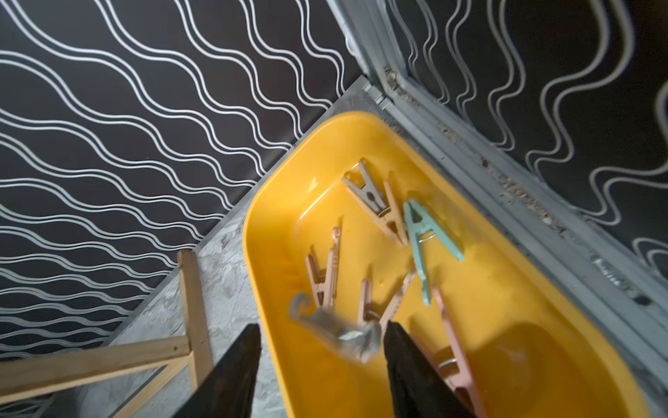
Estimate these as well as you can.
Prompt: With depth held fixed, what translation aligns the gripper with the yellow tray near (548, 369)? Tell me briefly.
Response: The move is 13.1 centimetres to the right and 5.4 centimetres down.

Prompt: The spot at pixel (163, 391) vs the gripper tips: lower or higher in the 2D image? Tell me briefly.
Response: In the 2D image, the spot at pixel (163, 391) appears lower than the gripper tips.

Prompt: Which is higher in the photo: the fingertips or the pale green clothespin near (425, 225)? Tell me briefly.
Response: The pale green clothespin near (425, 225) is higher in the photo.

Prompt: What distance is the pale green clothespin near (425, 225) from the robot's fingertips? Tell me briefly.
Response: The fingertips are 12.1 centimetres from the pale green clothespin near (425, 225).

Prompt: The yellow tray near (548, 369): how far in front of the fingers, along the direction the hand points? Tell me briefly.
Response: 2.2 centimetres along the approach axis.

